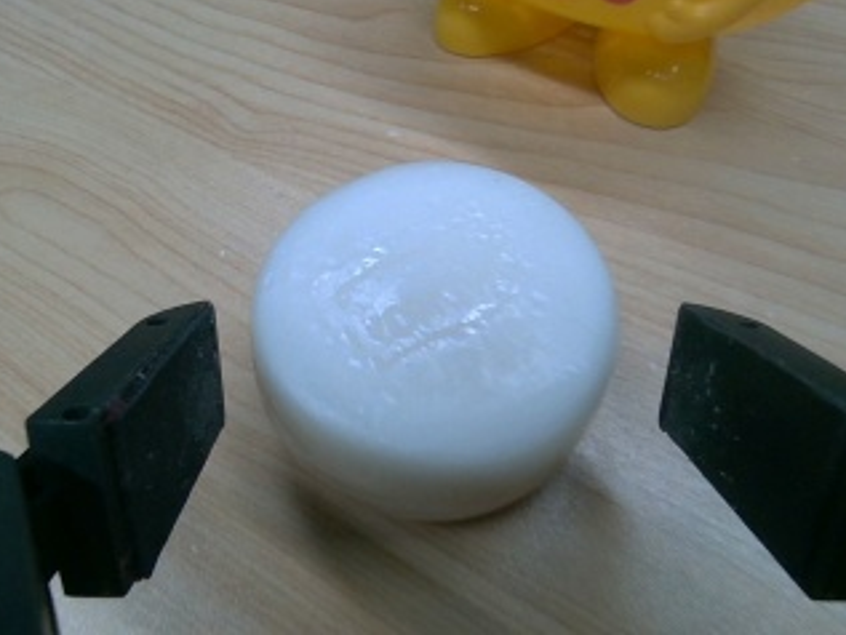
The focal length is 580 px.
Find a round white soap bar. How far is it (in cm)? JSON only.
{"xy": [436, 321], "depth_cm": 9.5}
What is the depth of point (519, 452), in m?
0.088
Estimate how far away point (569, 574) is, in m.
0.108
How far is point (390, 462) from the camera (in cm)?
8.8
